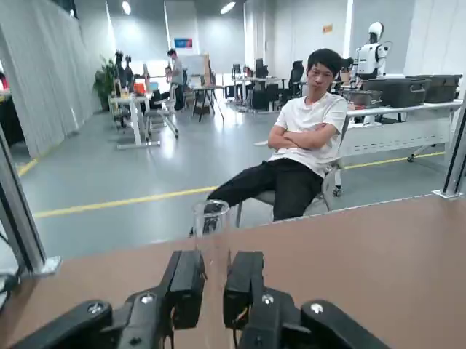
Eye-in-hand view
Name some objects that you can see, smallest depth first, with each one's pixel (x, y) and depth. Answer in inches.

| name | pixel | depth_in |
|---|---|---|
| gray folding chair | [326, 195] | 66.8 |
| white desk | [426, 125] | 105.1 |
| white humanoid robot | [370, 62] | 140.7 |
| white desk | [133, 101] | 159.1 |
| black office chair | [294, 90] | 249.7 |
| white desk | [269, 80] | 260.4 |
| green potted plant | [103, 84] | 278.5 |

